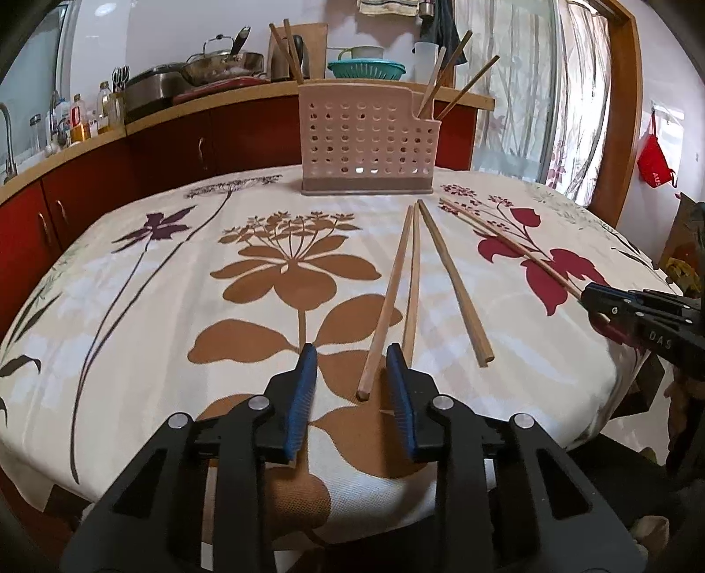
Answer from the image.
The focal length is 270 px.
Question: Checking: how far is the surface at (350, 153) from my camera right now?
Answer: About 30.8 centimetres.

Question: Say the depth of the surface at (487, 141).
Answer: About 121.2 centimetres.

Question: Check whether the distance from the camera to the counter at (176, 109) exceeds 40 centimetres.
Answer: Yep.

